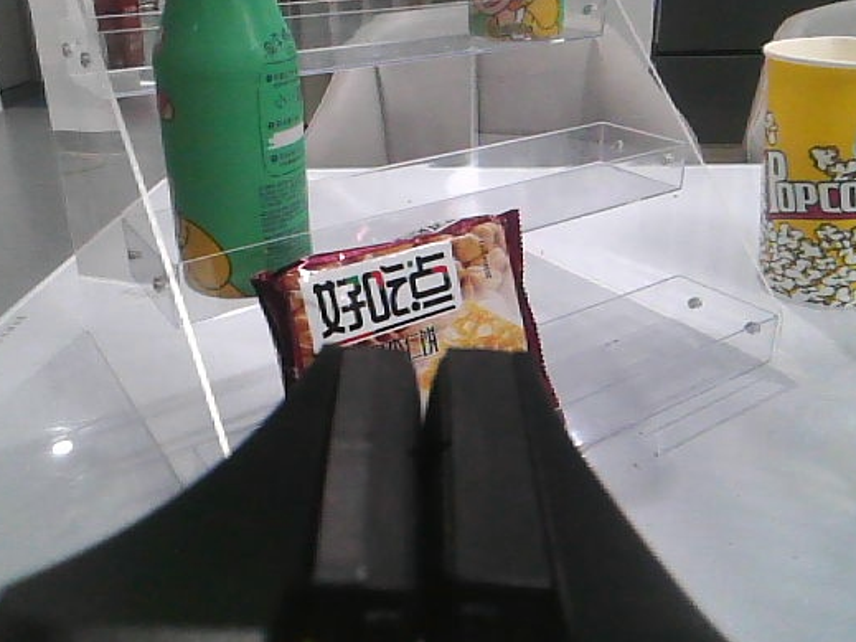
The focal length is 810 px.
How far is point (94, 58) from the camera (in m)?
0.396
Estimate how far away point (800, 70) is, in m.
0.539
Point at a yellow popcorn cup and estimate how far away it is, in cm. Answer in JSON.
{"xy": [830, 208], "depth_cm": 55.5}
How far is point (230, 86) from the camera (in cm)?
35.3
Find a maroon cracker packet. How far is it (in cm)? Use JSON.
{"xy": [434, 291], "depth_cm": 38.3}
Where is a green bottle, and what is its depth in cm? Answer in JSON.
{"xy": [225, 53], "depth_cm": 35.0}
